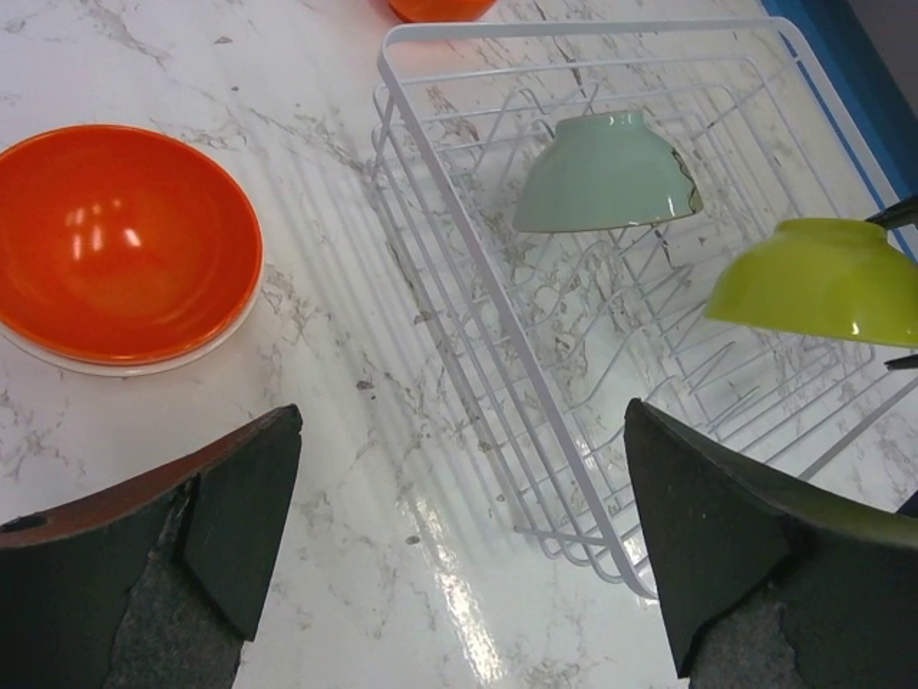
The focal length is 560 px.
the depth move for the lime green bowl at (826,279) to reach the rack at (555,329), relative to the camera, is farther
The pale green bowl at (607,172), compared to the lime green bowl at (826,279), appears on the left side in the image.
The way the lime green bowl at (826,279) must go, vertically in the frame, to land at the pale green bowl at (607,172) is up.
the on-screen vertical direction for getting the rack at (555,329) to the pale green bowl at (607,172) is up
the rack at (555,329) is the destination; in depth from the camera, the orange bowl at (132,237) goes farther
The sideways direction that takes the gripper toward the rack at (555,329) is right.
Measured along the camera's axes, the move that sends the orange bowl at (132,237) to where the pale green bowl at (607,172) is comes to 242 mm to the right, 47 mm up and 52 mm forward.
